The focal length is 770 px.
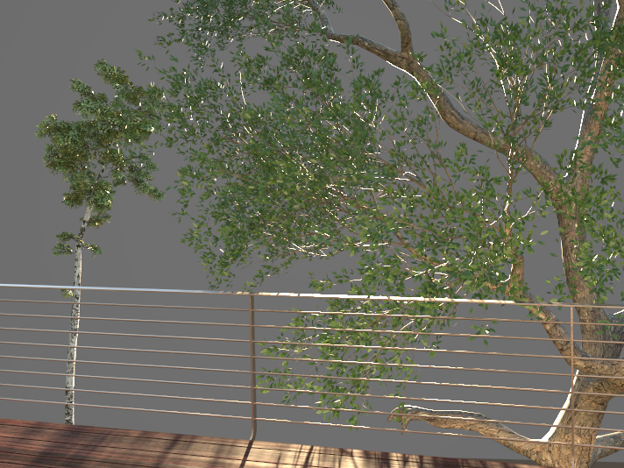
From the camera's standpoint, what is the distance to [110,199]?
21.7 metres

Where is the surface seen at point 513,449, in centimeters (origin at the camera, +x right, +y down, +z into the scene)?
(298, 319, 1145)

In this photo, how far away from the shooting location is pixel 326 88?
7.53 meters

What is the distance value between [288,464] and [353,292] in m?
2.86

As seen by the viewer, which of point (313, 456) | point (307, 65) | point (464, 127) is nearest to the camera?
point (313, 456)

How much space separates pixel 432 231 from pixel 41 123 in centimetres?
1811

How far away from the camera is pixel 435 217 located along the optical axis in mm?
7500

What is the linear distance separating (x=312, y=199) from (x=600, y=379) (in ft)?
15.6

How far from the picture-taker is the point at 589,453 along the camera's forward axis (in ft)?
36.1

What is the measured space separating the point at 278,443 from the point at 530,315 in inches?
122

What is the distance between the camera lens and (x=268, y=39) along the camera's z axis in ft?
27.9

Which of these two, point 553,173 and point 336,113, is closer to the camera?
point 336,113

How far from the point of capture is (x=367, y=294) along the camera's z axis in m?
6.69

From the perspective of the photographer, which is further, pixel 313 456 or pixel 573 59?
pixel 573 59

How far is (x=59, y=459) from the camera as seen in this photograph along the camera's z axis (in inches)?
160

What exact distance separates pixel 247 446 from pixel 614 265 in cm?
361

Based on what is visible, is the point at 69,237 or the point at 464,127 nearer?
the point at 464,127

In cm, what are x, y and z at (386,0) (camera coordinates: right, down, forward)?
(101, -319, 1036)

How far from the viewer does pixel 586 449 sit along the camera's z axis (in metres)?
11.0

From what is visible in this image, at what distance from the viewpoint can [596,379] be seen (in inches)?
418

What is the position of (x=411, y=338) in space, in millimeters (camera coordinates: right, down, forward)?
(977, 1024, 7599)

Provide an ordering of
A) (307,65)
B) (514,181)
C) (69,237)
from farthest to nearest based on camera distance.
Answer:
(69,237) → (307,65) → (514,181)

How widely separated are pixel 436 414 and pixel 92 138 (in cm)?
1433
